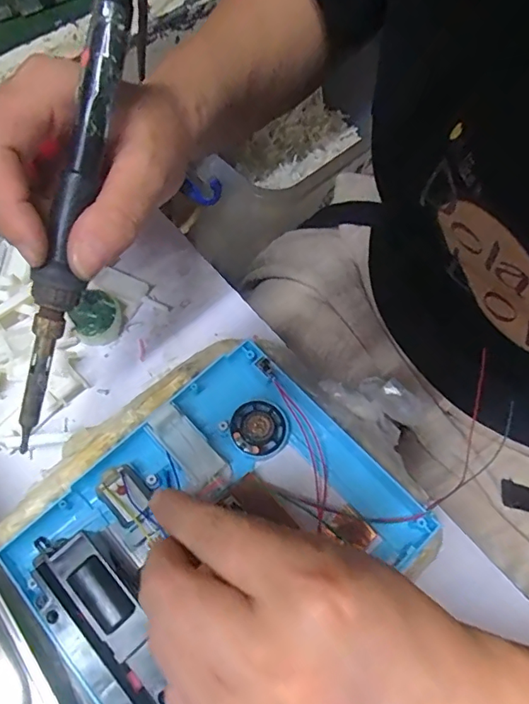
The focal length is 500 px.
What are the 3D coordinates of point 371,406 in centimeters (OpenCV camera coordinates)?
(5.8, 3.0, 28.1)

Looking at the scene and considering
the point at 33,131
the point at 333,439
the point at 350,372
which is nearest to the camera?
the point at 33,131

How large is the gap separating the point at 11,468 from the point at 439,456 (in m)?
0.295

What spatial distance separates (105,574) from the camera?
0.637 feet

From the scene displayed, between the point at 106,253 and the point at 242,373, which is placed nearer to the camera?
the point at 106,253

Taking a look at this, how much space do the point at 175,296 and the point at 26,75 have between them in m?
0.164

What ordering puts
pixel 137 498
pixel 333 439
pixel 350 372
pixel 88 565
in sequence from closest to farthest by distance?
pixel 88 565 < pixel 137 498 < pixel 333 439 < pixel 350 372

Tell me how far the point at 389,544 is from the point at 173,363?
0.157m

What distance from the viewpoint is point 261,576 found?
15.1cm

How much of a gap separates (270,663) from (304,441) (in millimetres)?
131

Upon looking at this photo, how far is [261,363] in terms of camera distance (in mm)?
261

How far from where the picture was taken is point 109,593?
0.625ft

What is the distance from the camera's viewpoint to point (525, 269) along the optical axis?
8.35 inches

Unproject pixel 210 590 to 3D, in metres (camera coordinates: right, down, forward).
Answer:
(-0.017, 0.075, 0.153)

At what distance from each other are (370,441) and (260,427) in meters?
0.059

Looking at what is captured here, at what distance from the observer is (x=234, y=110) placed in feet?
0.962

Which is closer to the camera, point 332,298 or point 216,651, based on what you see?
point 216,651

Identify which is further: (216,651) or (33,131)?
(33,131)

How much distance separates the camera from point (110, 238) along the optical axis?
185mm

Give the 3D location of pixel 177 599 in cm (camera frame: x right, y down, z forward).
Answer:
(-2.7, 7.8, 15.2)

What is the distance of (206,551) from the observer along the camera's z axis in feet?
0.549

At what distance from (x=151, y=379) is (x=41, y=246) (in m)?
0.132

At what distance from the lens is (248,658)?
0.138 m
